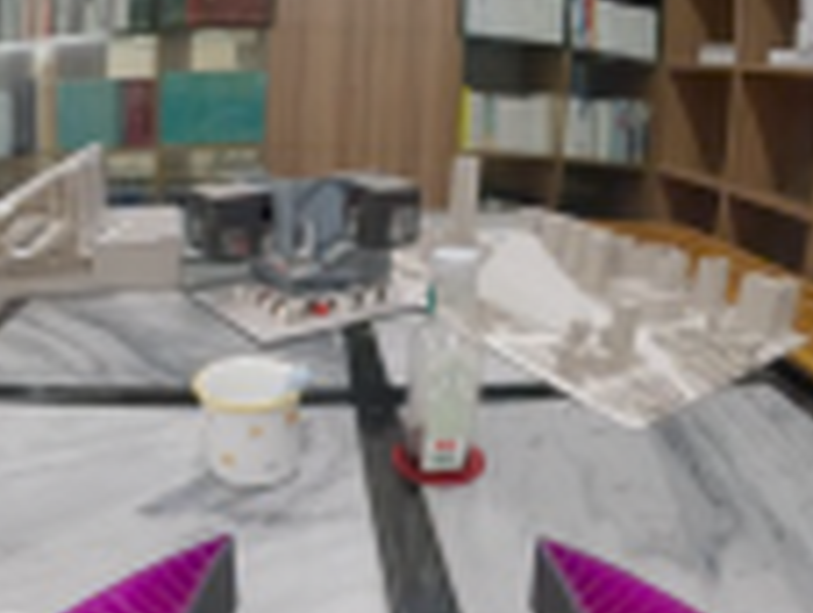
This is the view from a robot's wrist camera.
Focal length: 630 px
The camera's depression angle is 20°.
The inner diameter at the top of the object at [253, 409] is 88 millimetres.
